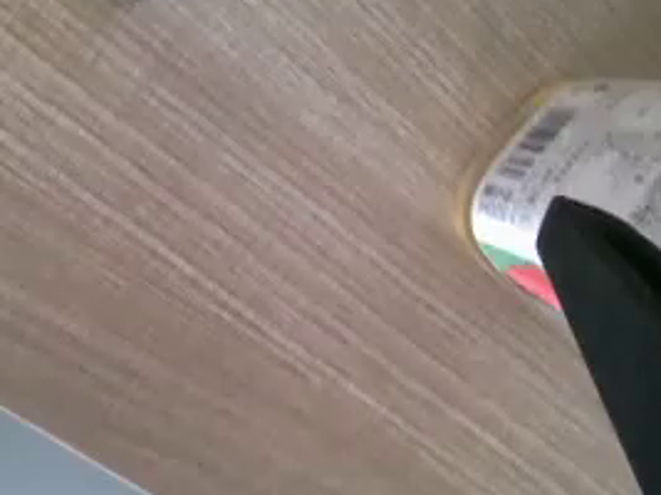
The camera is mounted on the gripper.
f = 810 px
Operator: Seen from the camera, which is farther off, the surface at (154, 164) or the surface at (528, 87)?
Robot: The surface at (528, 87) is further away.
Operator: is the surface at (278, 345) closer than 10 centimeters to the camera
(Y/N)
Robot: N.
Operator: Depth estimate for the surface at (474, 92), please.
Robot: I'd estimate 24.5 centimeters.
